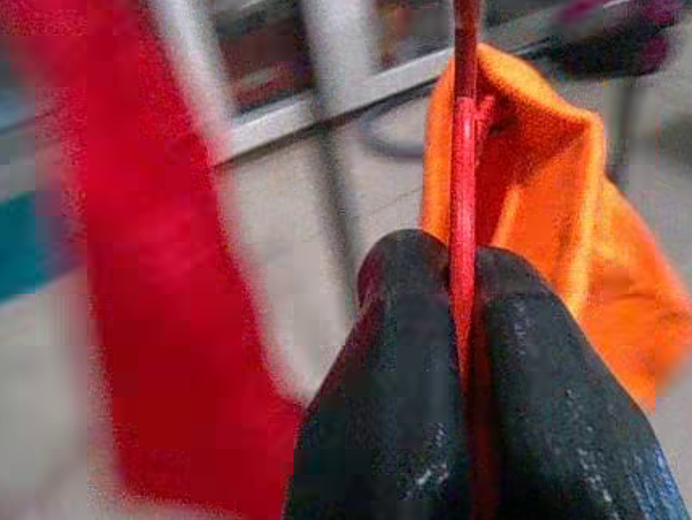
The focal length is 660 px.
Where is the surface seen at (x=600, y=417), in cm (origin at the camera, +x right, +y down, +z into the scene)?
(2.4, 1.5, 6.0)

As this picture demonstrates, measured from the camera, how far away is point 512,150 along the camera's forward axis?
13.3cm

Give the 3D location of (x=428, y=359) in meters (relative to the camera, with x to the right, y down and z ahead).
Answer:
(0.008, 0.010, 0.064)

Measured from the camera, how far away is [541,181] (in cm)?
12.8

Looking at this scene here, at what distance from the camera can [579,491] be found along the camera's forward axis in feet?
0.18

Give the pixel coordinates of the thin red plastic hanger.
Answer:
(465, 71)

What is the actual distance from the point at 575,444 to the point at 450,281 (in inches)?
1.10

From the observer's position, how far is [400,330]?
0.07m

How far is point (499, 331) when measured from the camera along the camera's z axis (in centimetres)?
7.0

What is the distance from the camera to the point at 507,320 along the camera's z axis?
0.07m

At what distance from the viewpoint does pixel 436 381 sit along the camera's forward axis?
62 millimetres

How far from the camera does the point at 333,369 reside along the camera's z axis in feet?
0.23
